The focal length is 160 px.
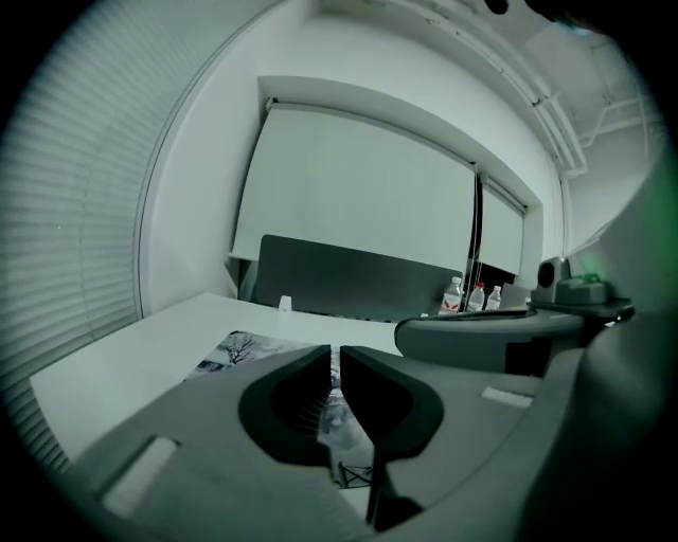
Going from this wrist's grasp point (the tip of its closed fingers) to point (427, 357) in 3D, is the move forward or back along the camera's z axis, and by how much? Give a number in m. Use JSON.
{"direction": "back", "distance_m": 0.035}

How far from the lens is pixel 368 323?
0.564 metres

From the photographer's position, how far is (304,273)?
52.9cm

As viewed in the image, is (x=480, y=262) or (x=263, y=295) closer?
(x=263, y=295)

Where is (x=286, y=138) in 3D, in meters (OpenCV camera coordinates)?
(-0.252, -0.634, 0.626)

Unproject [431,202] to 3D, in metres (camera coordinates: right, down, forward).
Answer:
(0.499, -0.358, 0.755)

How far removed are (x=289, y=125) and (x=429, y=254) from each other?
3.219 ft

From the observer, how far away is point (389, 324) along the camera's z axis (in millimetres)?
580

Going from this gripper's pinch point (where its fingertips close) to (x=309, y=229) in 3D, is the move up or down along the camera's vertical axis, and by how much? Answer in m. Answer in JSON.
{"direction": "up", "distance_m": 0.232}

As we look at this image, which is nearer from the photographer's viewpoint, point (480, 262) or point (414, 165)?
point (414, 165)

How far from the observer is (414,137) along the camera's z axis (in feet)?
2.306

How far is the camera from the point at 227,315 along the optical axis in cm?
41.3

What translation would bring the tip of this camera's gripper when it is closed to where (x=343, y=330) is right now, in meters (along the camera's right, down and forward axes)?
(0.008, 0.139, 0.369)

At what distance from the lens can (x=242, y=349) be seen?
29.5cm

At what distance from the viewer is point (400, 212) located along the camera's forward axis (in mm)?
739

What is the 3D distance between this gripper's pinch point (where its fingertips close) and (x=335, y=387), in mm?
216

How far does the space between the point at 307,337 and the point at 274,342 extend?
9.0 centimetres

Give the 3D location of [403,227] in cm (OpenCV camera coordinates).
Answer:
(31.8, -20.9, 74.9)

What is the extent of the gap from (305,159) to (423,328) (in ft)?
2.681

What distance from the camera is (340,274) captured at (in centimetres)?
54.1

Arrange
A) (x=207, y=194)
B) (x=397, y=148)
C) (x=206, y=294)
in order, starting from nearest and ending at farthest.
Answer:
1. (x=207, y=194)
2. (x=206, y=294)
3. (x=397, y=148)

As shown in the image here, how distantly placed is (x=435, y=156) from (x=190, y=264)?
4.234 feet

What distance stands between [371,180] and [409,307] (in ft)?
1.969

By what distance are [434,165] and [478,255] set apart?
0.661 m

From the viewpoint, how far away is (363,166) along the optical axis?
691mm

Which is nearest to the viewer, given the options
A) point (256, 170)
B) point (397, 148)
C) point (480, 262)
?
point (256, 170)

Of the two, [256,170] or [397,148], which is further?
[397,148]
